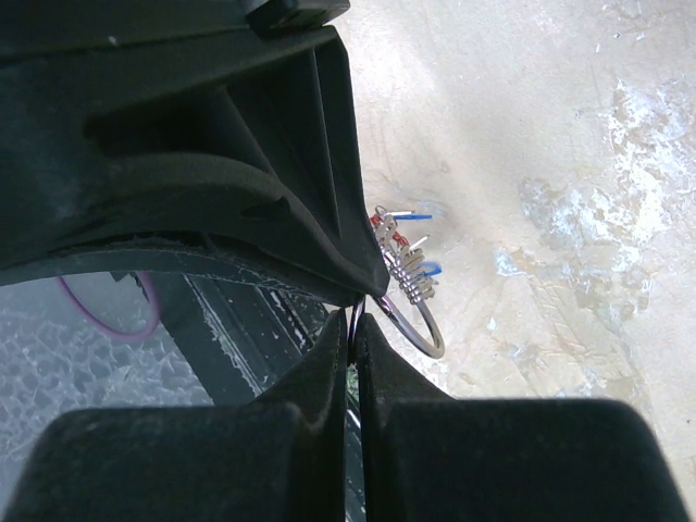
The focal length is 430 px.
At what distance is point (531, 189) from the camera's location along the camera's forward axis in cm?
31.1

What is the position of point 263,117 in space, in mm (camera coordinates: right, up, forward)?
(-21, 34, 96)

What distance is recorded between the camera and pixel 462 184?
1.054 feet

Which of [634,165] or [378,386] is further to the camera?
[634,165]

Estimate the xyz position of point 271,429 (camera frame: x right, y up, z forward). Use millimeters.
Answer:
(-7, -14, 35)

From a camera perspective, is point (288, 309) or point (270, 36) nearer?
point (270, 36)

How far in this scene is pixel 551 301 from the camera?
0.319 meters

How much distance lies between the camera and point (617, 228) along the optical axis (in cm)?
30.2

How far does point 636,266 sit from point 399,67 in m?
0.225

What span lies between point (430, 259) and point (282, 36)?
0.882 feet

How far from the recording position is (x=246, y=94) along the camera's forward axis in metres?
0.089

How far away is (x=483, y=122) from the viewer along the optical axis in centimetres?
31.1

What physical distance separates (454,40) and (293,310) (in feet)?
0.810

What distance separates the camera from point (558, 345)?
1.060 feet

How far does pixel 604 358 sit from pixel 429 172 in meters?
0.192

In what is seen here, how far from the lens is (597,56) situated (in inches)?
11.34

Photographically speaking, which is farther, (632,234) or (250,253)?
(632,234)
